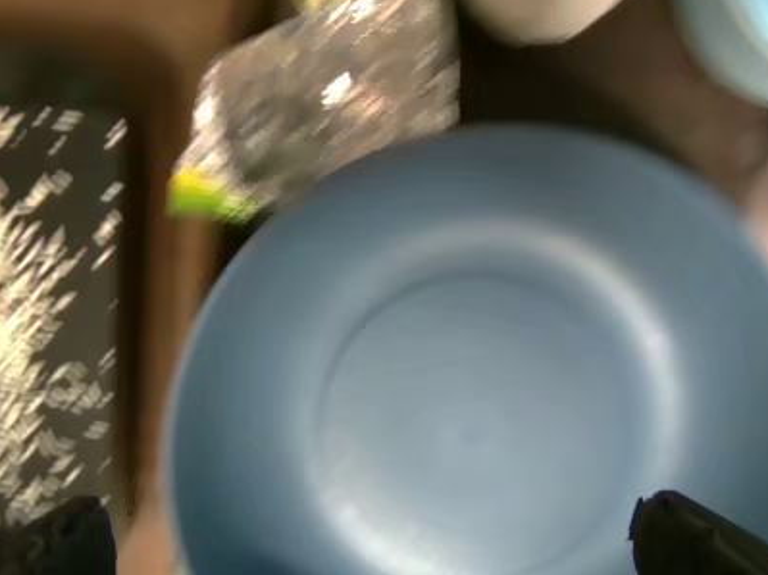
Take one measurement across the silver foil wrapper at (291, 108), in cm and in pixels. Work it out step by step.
Actual size ~ 9.7 cm
Edge pixels: (180, 160), (453, 34)
Apparent size = sqrt((453 - 180)**2 + (160 - 34)**2) = 301 px
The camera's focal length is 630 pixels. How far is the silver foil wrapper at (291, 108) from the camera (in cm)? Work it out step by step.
Distance from the camera = focal length * actual size / apparent size = 630 * 9.7 / 301 = 20.3 cm
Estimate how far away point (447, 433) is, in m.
0.230
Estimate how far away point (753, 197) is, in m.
0.231
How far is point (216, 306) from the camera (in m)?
0.178
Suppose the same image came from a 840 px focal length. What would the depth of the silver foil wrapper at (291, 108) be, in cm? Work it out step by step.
Distance from the camera = focal length * actual size / apparent size = 840 * 9.7 / 301 = 27.1 cm
